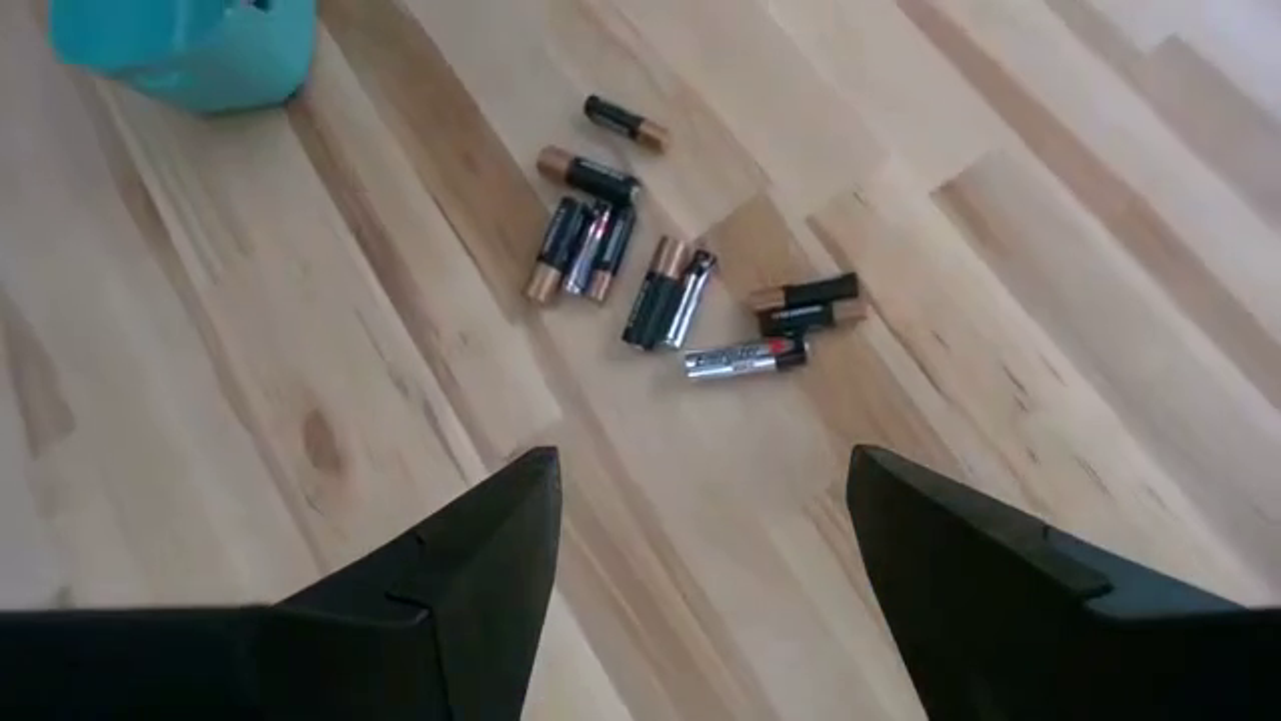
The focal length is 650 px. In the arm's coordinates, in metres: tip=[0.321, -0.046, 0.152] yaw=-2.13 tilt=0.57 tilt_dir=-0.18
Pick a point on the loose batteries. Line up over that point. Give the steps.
Loose batteries: at (671, 291)
Where the gripper would land: (771, 473)
Offset right in the picture ≈ -0.038 m
Offset up in the picture ≈ 0.076 m
Picture right, in the arm's axes = (cos(yaw), sin(yaw)) = (cos(-2.13), sin(-2.13)) = (-0.531, -0.848)
Picture up, in the arm's axes = (-sin(yaw), cos(yaw)) = (0.848, -0.531)
Move = offset right · picture right + offset up · picture up = -0.038 · (-0.531, -0.848) + 0.076 · (0.848, -0.531) = (0.085, -0.008) m
New position = tip + move = (0.321, -0.046) + (0.085, -0.008) = (0.406, -0.054) m
Length of the move = √(0.085² + (-0.008)²) = 0.085 m
Already lined up (within 0.02 m)? 0.085 ≥ 0.02, so no
